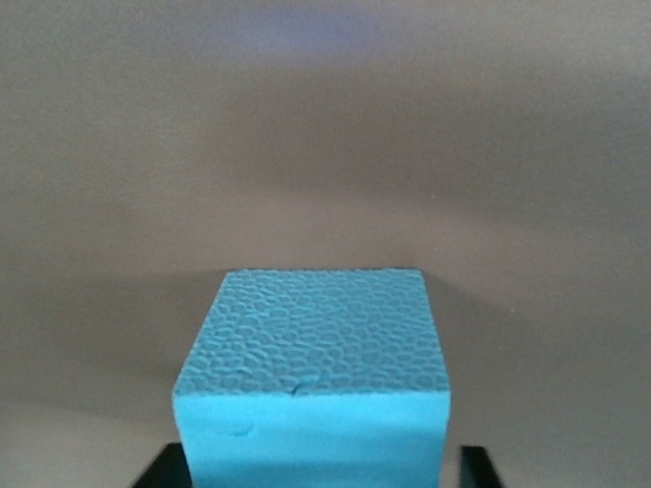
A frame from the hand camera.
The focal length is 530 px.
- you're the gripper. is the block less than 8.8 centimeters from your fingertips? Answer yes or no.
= yes
